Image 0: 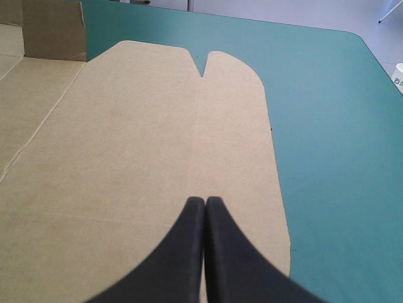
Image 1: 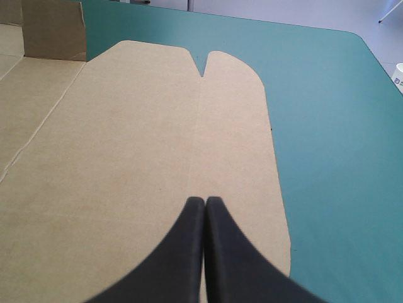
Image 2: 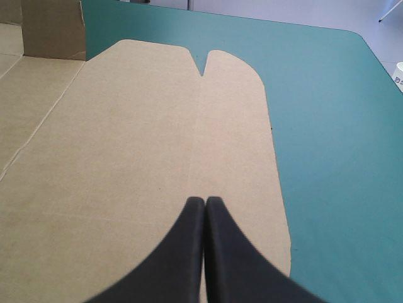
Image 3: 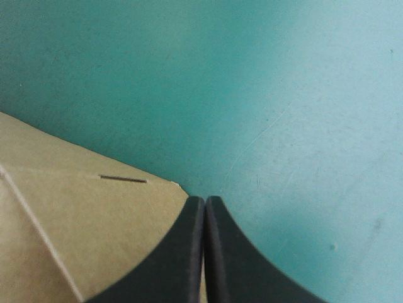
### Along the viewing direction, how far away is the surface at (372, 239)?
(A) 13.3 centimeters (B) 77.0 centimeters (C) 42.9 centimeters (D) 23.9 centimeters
D

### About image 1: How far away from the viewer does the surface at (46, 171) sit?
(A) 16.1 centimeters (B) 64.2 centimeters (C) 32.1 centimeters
C

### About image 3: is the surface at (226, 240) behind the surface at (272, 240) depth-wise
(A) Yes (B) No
B

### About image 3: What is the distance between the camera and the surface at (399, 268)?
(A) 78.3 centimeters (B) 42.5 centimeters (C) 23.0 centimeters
C

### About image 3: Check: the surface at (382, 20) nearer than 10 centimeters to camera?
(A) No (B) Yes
A

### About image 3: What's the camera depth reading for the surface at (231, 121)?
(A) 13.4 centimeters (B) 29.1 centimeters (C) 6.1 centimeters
B

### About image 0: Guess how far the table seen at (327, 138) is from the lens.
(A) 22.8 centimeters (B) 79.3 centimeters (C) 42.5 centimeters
C

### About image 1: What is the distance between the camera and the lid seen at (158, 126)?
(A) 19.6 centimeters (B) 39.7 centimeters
B

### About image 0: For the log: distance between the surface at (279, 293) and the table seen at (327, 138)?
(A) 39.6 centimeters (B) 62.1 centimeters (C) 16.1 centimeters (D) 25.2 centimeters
A

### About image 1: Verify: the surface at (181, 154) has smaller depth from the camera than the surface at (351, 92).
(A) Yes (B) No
A

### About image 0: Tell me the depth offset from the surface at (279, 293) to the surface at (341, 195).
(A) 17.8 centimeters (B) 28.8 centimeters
B

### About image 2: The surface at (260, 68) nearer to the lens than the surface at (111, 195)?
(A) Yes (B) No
B

